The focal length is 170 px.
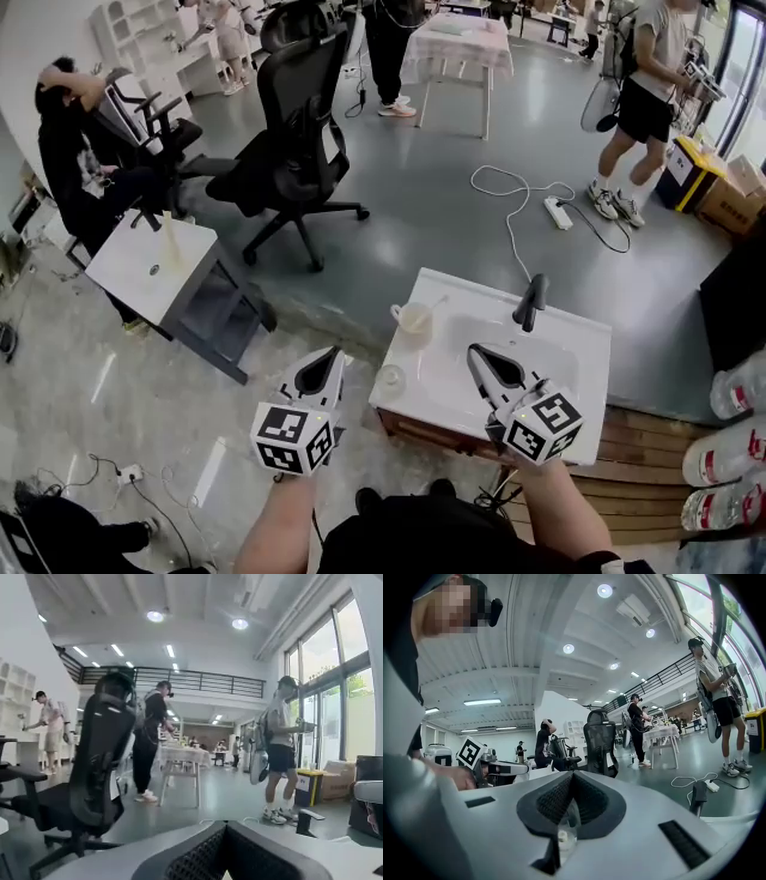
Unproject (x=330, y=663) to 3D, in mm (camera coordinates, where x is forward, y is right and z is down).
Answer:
(2949, 3155, -1589)

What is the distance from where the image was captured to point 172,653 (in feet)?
19.964

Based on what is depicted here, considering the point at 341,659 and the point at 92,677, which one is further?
the point at 92,677

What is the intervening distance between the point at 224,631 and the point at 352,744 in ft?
18.977

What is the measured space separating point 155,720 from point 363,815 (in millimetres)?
2687

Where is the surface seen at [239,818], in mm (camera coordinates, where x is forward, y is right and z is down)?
(1679, 520, 1053)

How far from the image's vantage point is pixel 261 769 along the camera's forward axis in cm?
183.4

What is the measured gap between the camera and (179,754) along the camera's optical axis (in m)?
1.919

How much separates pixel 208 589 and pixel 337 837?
6.204 m

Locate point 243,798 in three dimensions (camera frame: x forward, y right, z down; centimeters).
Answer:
(243.1, 79.8, 116.0)

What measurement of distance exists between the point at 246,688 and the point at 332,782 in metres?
4.745

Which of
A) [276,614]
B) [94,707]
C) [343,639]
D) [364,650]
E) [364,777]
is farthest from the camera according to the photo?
[276,614]

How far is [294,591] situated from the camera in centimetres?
326.1

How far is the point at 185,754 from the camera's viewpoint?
192.3 centimetres

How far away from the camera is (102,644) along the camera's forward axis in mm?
5994

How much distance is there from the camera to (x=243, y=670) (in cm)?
610.0

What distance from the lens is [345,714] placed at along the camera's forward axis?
8.039 ft

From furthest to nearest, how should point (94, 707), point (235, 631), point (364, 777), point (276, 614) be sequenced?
point (235, 631) > point (276, 614) > point (364, 777) > point (94, 707)

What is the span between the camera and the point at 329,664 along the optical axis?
2995mm

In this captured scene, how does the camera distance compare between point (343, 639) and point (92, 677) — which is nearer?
point (343, 639)

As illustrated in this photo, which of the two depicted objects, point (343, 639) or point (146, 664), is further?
point (146, 664)

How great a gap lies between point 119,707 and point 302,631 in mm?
5495

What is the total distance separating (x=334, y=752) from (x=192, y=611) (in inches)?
250.34
